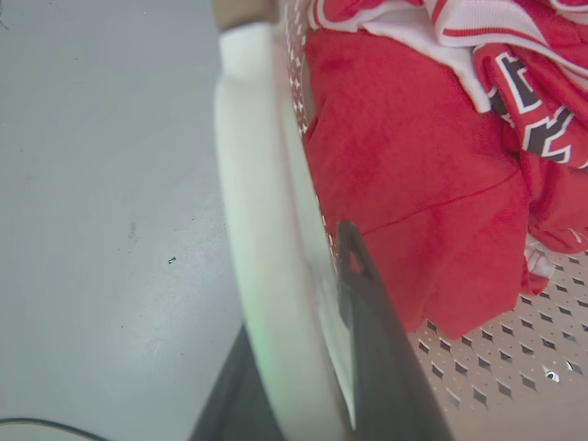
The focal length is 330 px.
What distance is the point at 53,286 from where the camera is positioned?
0.440 meters

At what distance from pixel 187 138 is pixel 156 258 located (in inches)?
6.05

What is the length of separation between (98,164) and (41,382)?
30.2 centimetres

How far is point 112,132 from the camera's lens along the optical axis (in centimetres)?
40.5

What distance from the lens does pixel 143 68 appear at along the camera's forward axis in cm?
39.1

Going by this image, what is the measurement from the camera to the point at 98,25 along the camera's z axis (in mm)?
381

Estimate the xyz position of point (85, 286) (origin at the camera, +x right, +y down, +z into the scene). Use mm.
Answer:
(-260, 83, 438)

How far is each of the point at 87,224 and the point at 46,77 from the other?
0.175 m

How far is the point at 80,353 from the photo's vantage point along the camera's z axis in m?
0.451

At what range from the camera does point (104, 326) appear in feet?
1.467

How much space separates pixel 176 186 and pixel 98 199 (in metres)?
0.095

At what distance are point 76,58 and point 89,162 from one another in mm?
119

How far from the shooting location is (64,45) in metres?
0.386

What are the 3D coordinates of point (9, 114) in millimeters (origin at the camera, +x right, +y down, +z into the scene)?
(-333, -124, 403)

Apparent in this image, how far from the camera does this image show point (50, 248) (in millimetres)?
432

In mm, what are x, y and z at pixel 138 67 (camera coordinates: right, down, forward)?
(-178, -178, 390)

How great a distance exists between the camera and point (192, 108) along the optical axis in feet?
1.306

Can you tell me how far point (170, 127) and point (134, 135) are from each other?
0.043m
